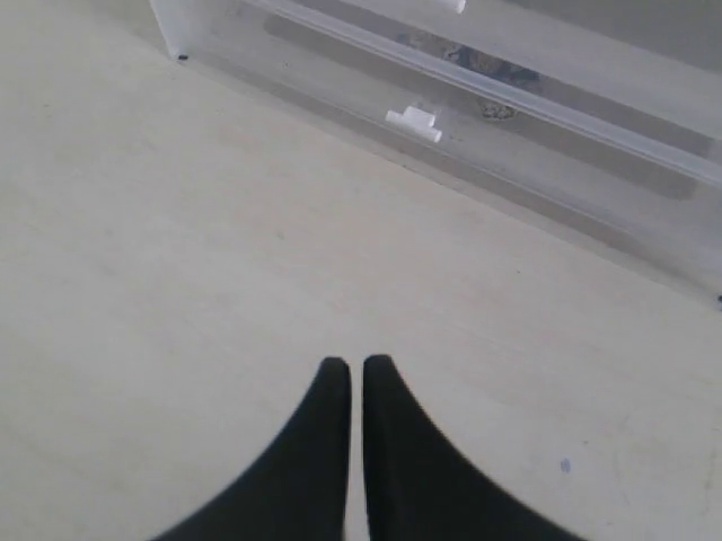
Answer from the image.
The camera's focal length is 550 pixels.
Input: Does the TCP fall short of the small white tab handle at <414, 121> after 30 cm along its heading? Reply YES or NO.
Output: NO
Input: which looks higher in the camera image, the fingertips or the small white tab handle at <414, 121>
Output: the small white tab handle at <414, 121>
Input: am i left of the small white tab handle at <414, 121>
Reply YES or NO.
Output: YES
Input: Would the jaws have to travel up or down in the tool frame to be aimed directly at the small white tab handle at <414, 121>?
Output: up
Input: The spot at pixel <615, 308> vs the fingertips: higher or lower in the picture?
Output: higher
